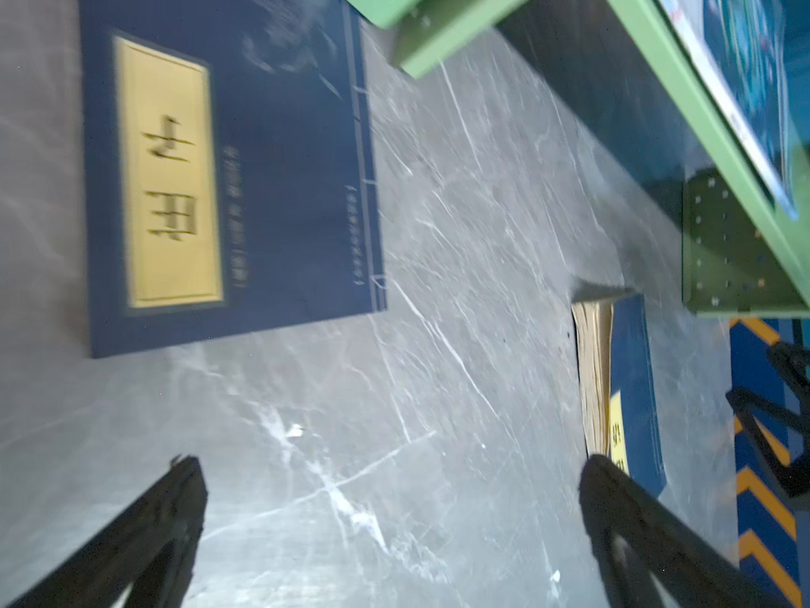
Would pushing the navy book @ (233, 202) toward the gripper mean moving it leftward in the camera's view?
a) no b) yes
a
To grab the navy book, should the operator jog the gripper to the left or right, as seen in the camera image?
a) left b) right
a
